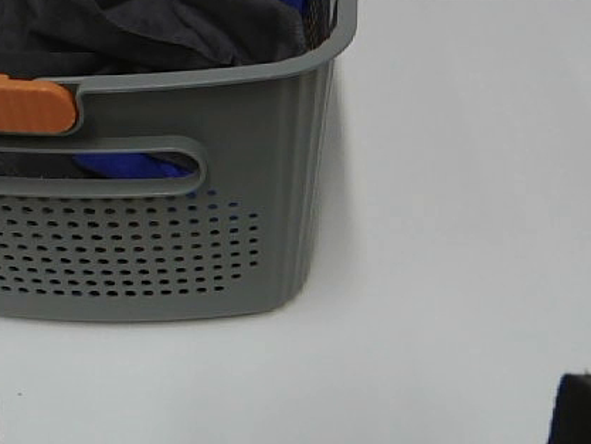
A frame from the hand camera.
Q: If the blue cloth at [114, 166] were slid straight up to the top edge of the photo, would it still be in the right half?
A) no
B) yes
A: A
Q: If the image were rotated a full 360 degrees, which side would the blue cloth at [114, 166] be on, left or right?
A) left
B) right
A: A
